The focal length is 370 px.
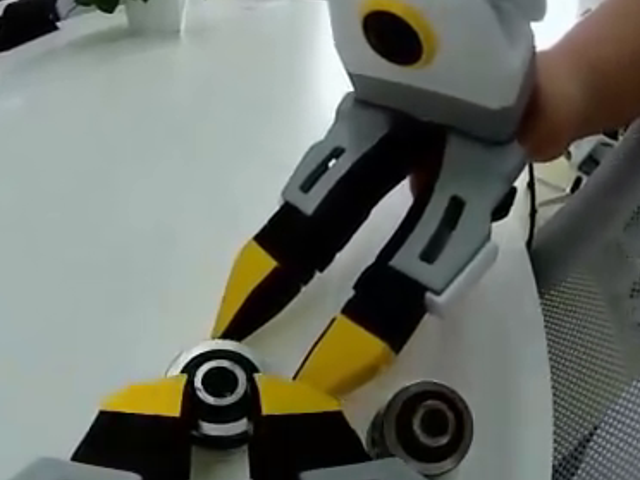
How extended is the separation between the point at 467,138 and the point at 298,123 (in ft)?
0.77

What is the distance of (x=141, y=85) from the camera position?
0.38 meters

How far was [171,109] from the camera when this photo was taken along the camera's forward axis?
0.33 meters

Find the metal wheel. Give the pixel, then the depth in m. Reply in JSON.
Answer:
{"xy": [219, 384], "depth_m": 0.125}

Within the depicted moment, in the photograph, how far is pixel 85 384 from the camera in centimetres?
12.3

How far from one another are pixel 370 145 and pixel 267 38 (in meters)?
0.59

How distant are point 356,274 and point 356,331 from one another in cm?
8.0

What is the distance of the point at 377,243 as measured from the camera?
22.6cm

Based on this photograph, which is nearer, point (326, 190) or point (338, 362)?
point (338, 362)

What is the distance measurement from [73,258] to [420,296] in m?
0.18

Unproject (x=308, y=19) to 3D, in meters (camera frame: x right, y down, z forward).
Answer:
(-0.003, -0.598, 0.871)

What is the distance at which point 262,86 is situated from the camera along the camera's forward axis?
15.79 inches

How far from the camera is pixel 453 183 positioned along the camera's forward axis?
12.5cm

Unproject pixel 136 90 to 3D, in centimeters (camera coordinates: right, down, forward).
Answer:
(-20.8, -17.6, 36.1)

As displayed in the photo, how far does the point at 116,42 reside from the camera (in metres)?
0.55

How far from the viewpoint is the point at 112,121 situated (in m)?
0.29

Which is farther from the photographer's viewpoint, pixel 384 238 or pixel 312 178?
pixel 384 238

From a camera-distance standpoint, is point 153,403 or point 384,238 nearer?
point 153,403
